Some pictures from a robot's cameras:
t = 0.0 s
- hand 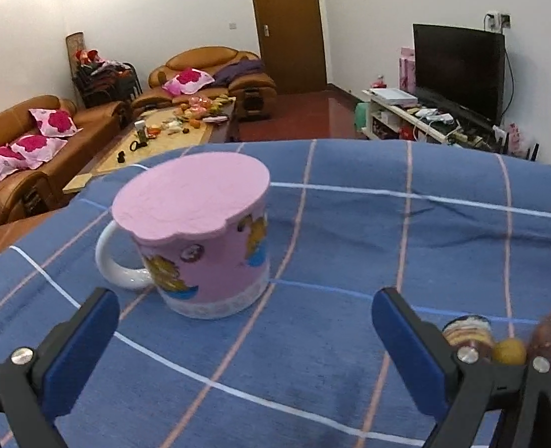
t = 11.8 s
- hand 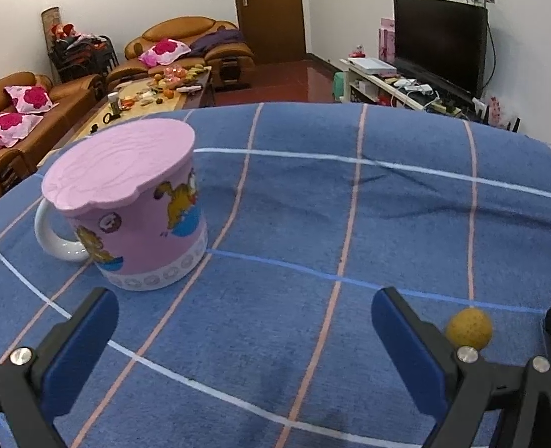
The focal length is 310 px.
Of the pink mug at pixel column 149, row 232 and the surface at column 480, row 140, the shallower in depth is the pink mug at pixel column 149, row 232.
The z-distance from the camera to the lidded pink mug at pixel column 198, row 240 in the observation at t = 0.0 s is 0.155 metres.
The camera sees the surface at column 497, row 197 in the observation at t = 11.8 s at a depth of 0.181 metres.
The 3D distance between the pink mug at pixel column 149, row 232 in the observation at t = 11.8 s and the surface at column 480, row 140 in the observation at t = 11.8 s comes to 0.243 metres.
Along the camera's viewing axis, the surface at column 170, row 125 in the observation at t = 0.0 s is 1.674 metres out.
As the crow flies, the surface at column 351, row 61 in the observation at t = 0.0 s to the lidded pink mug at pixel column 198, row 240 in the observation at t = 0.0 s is 3.589 metres.
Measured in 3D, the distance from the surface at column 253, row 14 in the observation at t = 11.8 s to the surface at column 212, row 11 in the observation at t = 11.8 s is 0.537 metres.
